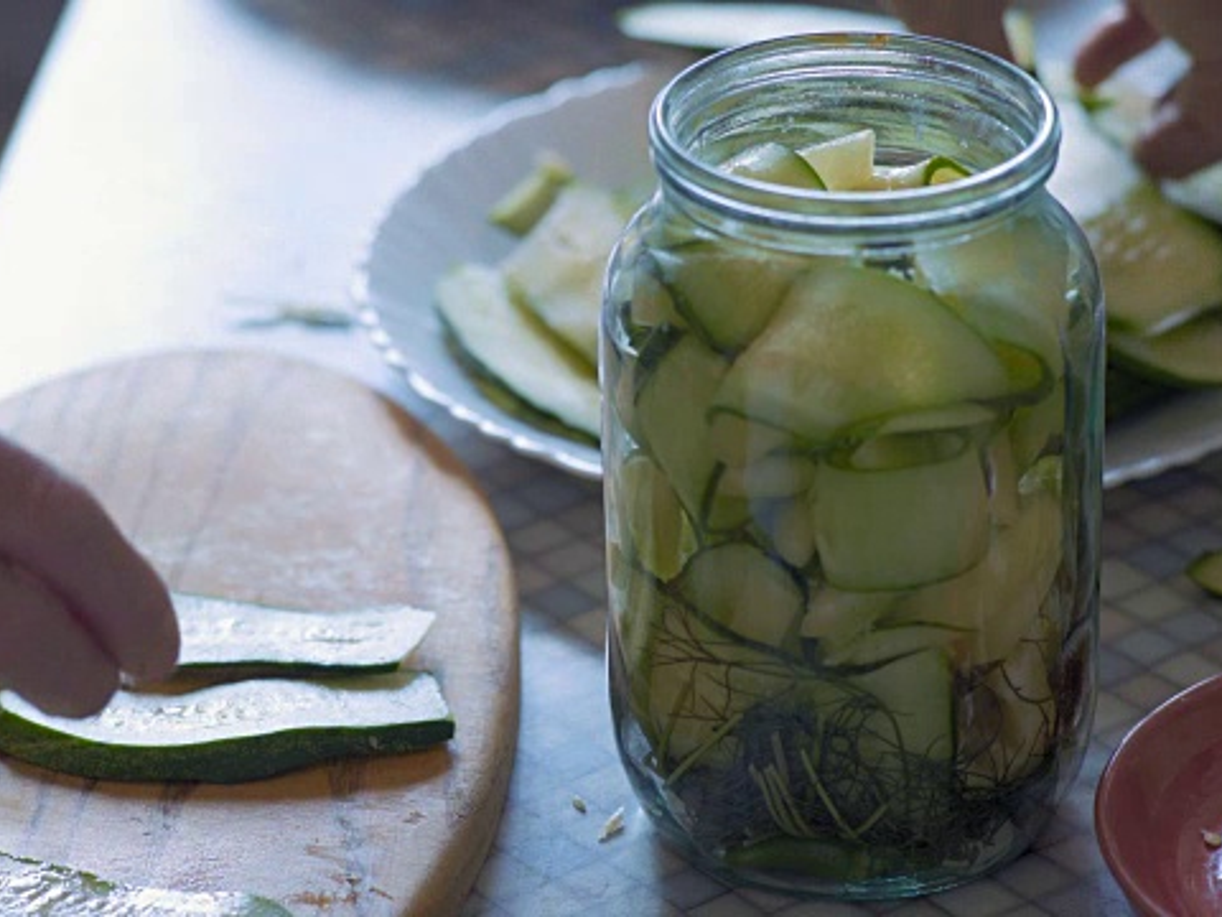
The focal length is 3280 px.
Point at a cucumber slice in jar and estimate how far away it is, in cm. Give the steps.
Position in the image: (843, 355)
Edges: (729, 370), (989, 345)
Span in the image = sqrt((989 - 729)^2 + (370 - 345)^2) = 261 px
True span ≈ 5.3 cm
Depth = focal length * true span / span in the image = 3280 * 5.3 / 261 = 66.6 cm
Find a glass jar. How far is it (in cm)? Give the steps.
Position in the image: (854, 472)
Edges: (846, 892), (854, 36)
Span in the image = sqrt((854 - 846)^2 + (892 - 36)^2) = 856 px
True span ≈ 18.0 cm
Depth = focal length * true span / span in the image = 3280 * 18.0 / 856 = 69.0 cm
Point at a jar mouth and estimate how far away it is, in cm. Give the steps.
Position in the image: (859, 95)
Edges: (650, 126), (1057, 131)
Span in the image = sqrt((1057 - 650)^2 + (131 - 126)^2) = 407 px
True span ≈ 9.0 cm
Depth = focal length * true span / span in the image = 3280 * 9.0 / 407 = 72.5 cm
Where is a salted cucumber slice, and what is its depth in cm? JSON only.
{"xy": [225, 729], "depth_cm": 77.8}
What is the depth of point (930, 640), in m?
0.687
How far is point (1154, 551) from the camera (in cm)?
86.5
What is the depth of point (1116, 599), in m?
0.846
